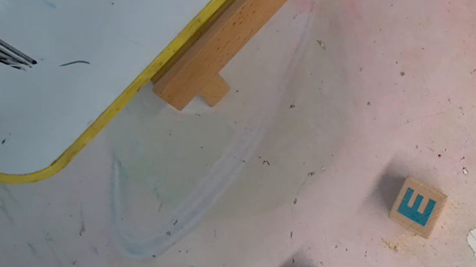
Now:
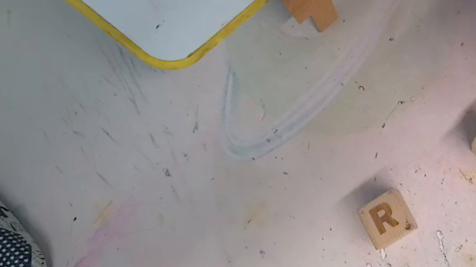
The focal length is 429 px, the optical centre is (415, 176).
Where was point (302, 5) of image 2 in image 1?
[180, 90]
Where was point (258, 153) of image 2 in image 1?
[158, 250]
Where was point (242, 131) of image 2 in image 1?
[137, 227]
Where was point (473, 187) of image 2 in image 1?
[399, 255]
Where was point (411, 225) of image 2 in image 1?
out of view
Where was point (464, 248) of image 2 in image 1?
out of view
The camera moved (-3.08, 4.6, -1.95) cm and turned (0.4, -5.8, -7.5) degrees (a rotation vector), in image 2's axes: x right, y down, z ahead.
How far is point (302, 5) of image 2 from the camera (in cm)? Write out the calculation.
Match in image 1: (180, 90)
Lens distortion: small, but non-square pixels can throw off triangulation
Depth by eye ≈ 28.8 cm
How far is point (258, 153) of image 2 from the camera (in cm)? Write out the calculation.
Match in image 1: (158, 250)
Lens distortion: small, but non-square pixels can throw off triangulation
Depth by eye ≈ 34.2 cm
